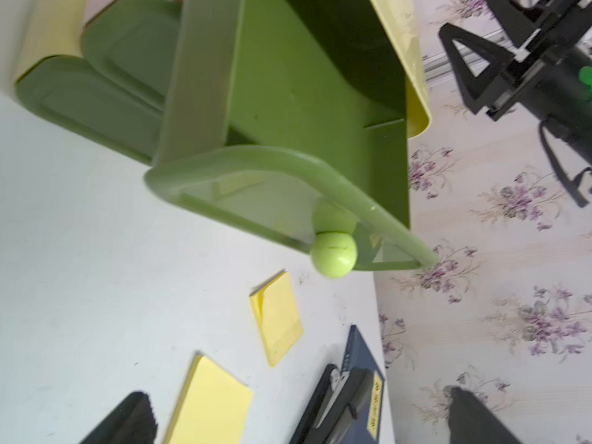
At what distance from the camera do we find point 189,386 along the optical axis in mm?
311

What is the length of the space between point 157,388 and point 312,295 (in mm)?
262

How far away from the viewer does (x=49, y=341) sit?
0.23m

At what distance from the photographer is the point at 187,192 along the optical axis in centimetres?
13.4

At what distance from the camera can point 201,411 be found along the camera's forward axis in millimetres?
318

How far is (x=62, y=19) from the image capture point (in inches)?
8.31

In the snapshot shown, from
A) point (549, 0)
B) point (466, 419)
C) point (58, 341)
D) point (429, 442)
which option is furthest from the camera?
point (429, 442)

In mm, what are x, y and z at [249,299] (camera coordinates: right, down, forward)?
(-49, 76, 401)

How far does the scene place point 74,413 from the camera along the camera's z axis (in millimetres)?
239

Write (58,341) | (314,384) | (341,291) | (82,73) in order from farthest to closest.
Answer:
(341,291) → (314,384) → (58,341) → (82,73)

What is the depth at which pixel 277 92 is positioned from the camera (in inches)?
8.37

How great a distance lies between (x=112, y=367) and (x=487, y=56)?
38.9 centimetres

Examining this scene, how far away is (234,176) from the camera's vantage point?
0.12 meters

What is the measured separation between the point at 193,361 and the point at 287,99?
0.23 m

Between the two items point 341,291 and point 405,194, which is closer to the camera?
point 405,194

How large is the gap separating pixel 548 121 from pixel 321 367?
37.4cm

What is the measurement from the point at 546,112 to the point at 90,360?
384 millimetres

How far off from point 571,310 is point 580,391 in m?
0.12

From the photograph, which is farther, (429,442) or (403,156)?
(429,442)

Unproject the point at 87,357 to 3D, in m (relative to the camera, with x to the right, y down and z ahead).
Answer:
(-0.137, 0.083, 0.252)

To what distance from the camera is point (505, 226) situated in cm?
72.1

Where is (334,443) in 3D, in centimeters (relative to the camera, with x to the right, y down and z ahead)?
(4.4, 22.6, 41.3)

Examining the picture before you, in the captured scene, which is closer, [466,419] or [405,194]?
[466,419]
